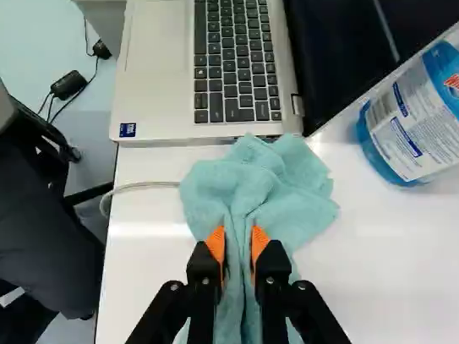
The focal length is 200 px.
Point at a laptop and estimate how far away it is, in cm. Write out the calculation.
Location: (205, 73)
Edge pixels: (117, 67), (292, 67)
Size in the image = 292 − 117 = 175 px
Real size ≈ 22.0 cm
Distance from the camera = focal length × real size / size in the image = 200 × 22.0 / 175 = 25.1 cm
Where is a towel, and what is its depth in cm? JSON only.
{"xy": [275, 187], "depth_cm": 19.6}
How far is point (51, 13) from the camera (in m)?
1.324
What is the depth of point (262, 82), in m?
0.247
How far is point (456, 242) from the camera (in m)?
0.220
